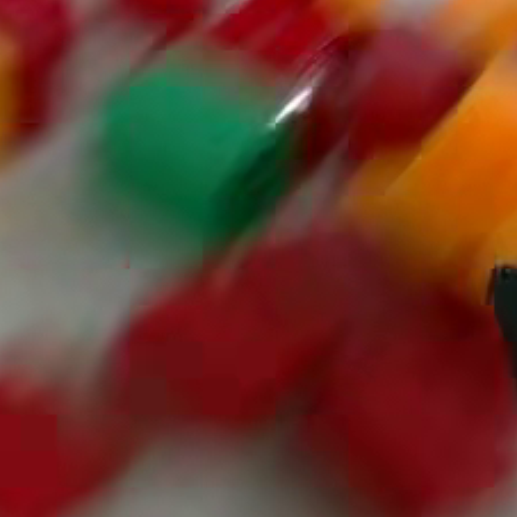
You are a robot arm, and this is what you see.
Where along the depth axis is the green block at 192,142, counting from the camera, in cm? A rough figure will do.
Around 19 cm
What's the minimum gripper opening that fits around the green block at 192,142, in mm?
Around 46 mm
